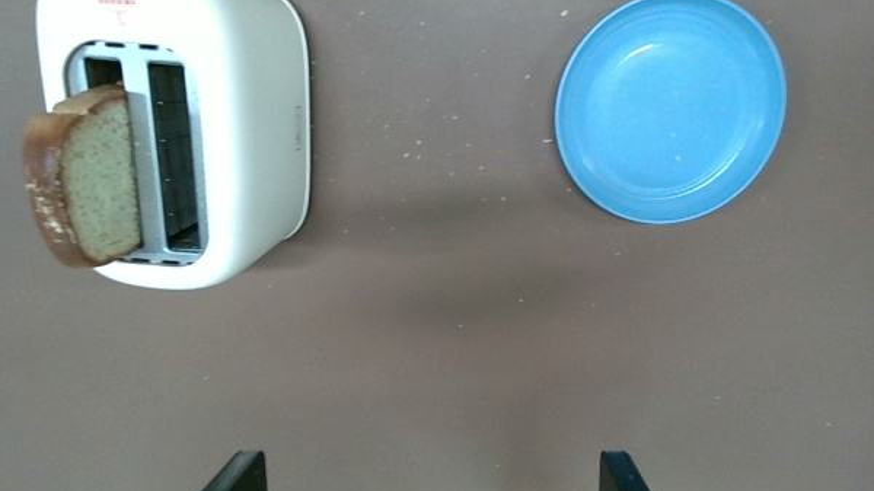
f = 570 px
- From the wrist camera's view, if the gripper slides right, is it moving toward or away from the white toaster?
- away from
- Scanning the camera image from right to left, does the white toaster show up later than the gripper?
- yes
